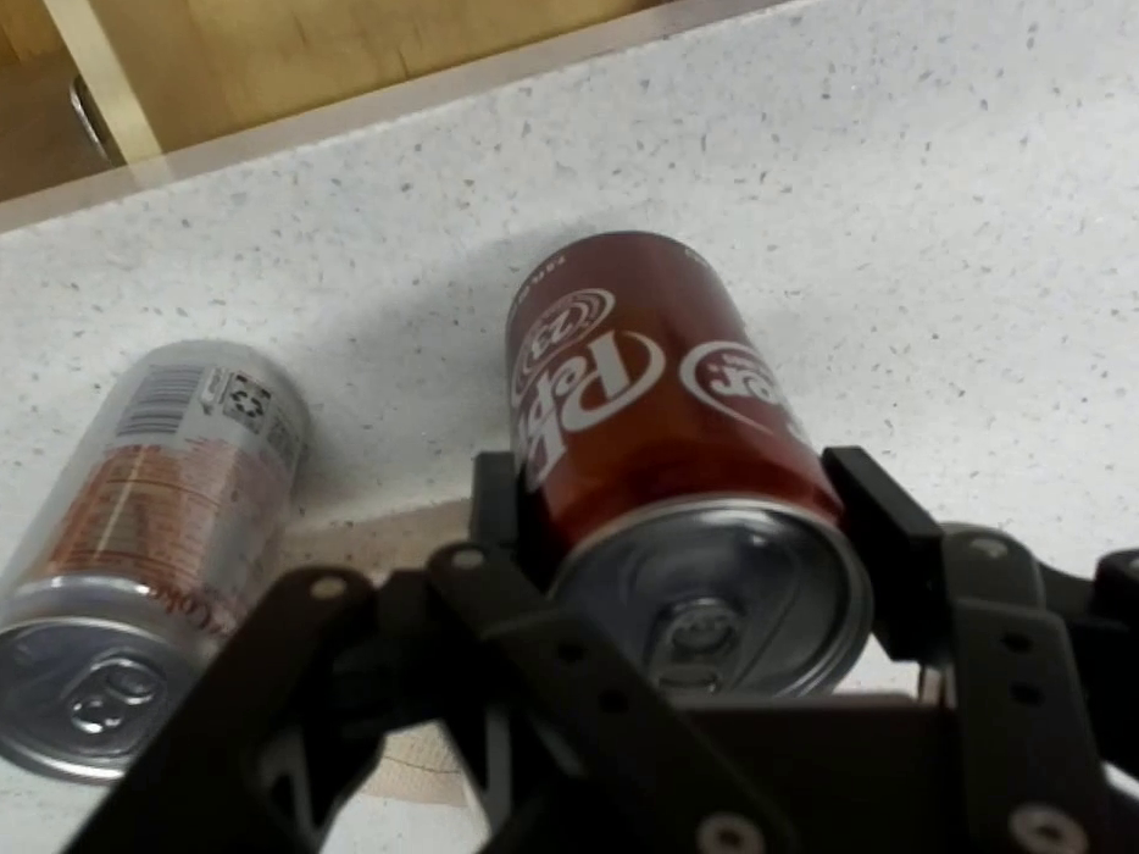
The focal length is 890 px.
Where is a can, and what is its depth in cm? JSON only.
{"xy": [134, 581], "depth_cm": 17.2}
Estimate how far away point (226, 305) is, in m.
0.239
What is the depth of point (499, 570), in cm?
12.2
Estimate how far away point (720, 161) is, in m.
0.230
